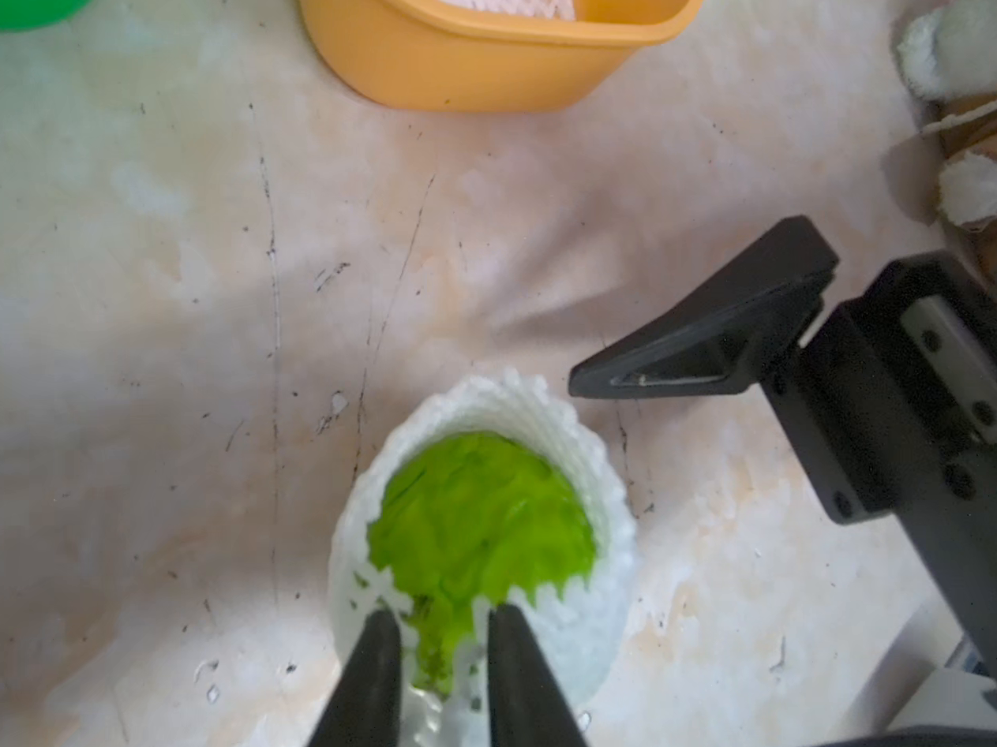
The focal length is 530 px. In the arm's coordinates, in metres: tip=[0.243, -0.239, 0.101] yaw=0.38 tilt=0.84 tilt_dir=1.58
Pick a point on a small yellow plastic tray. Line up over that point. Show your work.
Small yellow plastic tray: at (425, 54)
Going straight down, the gripper lands at: (340, 580)
Error right in the picture ≈ 0.011 m
Error up in the picture ≈ 0.160 m
Picture right, in the arm's axes = (cos(yaw), sin(yaw)) = (cos(0.38), sin(0.38)) = (0.929, 0.371)
Picture up, in the arm's axes = (-sin(yaw), cos(yaw)) = (-0.371, 0.929)
Move = error right × picture right + error up × picture up = 0.011 × (0.929, 0.371) + 0.160 × (-0.371, 0.929) = (-0.049, 0.153) m
New position = tip + move = (0.243, -0.239) + (-0.049, 0.153) = (0.194, -0.086) m
Distance to move = √((-0.049)² + 0.153²) = 0.161 m
Lined up to begin with (within 0.02 m)? 0.161 ≥ 0.02, so no
